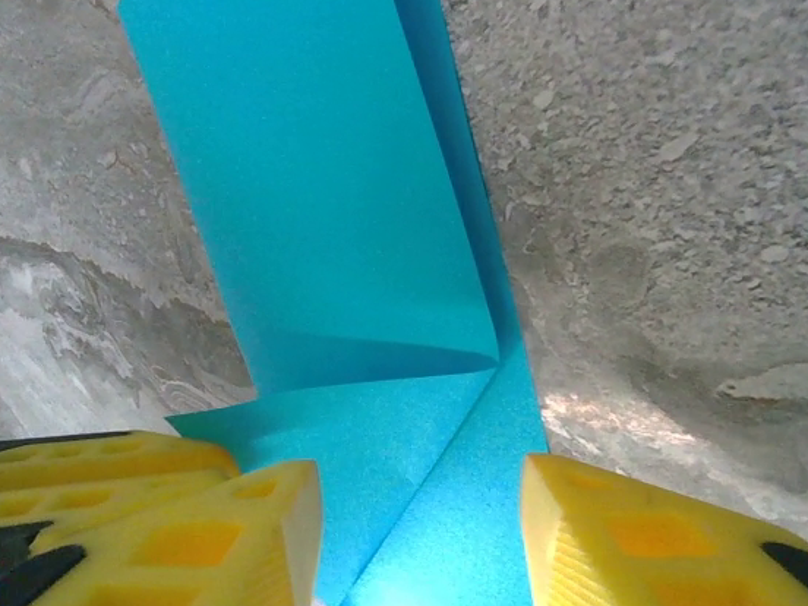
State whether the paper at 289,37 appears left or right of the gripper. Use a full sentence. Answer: Relative to the end effector, the paper at 289,37 falls on the left.
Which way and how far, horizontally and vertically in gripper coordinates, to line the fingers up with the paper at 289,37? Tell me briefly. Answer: The gripper should go 1.1 inches left and 2.5 inches up.
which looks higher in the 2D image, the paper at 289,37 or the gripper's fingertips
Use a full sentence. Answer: In the 2D image, the paper at 289,37 appears higher than the gripper's fingertips.
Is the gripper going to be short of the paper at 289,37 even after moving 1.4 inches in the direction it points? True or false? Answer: true
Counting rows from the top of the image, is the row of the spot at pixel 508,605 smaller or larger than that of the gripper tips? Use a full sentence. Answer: The row number is larger for the spot at pixel 508,605.
